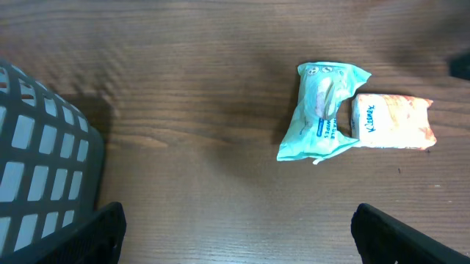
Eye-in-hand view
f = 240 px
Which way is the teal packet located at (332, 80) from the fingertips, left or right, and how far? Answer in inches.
3.8 inches right.
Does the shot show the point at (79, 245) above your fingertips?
No.
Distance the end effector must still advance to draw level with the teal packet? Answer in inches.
~6.7 inches.
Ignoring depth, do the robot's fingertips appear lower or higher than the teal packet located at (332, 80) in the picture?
Lower.
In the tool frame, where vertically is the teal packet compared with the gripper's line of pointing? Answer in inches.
0.5 inches up.
